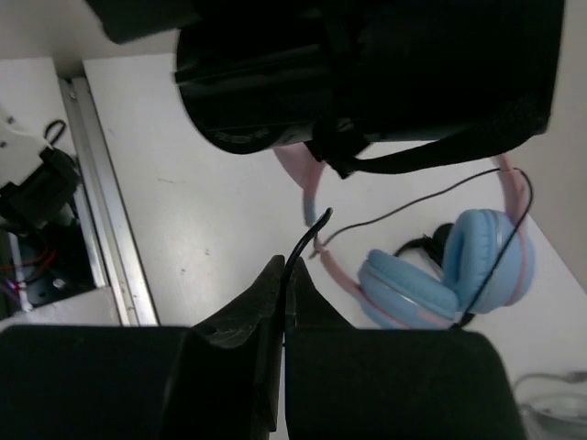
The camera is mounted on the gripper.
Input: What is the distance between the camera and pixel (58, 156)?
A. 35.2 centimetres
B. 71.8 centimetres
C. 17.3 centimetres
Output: A
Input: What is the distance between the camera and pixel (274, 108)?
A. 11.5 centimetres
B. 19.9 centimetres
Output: A
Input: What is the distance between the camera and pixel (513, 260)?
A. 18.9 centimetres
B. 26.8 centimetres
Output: B
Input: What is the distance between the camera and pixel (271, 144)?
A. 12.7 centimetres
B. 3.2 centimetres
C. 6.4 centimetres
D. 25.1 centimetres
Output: A
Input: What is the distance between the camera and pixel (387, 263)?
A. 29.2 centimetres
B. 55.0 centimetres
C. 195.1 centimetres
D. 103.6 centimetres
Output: A
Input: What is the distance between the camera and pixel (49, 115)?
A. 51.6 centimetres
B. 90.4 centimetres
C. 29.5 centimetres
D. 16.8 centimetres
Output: A
